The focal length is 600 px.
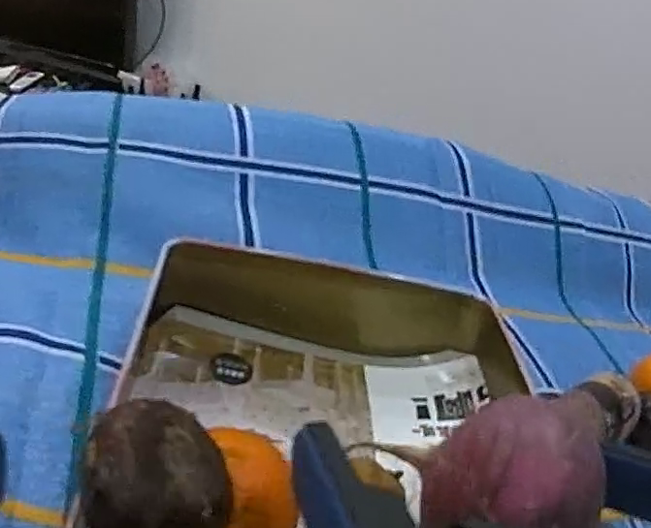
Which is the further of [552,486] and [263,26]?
[263,26]

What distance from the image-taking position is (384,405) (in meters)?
0.255

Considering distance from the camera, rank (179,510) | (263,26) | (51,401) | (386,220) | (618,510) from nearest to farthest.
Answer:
1. (179,510)
2. (618,510)
3. (51,401)
4. (386,220)
5. (263,26)

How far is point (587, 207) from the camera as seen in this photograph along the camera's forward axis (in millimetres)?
436

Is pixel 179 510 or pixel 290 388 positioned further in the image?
pixel 290 388

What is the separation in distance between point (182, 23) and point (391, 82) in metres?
0.657

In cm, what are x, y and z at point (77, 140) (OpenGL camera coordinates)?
(-14.2, 7.4, -32.0)

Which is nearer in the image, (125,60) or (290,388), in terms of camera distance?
(290,388)

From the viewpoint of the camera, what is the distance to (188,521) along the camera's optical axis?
12.0 centimetres

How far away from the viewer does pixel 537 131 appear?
4.320 ft

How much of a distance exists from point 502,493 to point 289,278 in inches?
5.98

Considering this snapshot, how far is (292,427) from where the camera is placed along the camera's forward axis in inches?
9.00

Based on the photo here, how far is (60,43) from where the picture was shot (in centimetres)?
166.9

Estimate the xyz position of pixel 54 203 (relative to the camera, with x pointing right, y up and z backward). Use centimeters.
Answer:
(-14.8, 3.5, -30.2)

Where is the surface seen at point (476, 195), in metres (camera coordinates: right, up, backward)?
(0.107, 0.047, -0.404)

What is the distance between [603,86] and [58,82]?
5.007 feet

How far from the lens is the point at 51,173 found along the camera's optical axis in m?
0.307

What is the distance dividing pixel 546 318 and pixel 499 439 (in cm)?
26.1

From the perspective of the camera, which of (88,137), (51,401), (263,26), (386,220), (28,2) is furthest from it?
(28,2)

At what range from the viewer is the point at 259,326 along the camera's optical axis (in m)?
0.271

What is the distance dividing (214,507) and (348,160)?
0.932 ft

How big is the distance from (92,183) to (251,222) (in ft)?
0.305

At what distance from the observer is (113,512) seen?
11.5cm
